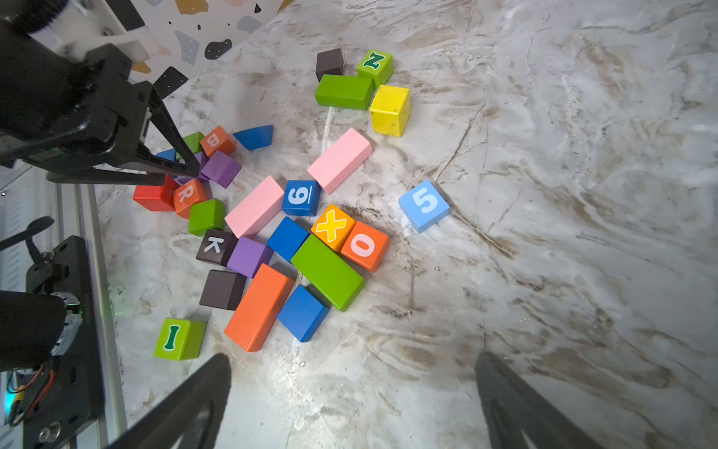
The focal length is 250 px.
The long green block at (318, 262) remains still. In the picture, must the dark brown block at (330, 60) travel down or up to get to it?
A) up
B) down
B)
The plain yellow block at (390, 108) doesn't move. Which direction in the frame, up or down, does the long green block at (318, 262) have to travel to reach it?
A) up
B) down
A)
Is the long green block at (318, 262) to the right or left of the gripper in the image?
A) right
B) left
B)
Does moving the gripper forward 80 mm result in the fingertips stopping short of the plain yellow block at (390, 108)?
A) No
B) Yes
B)
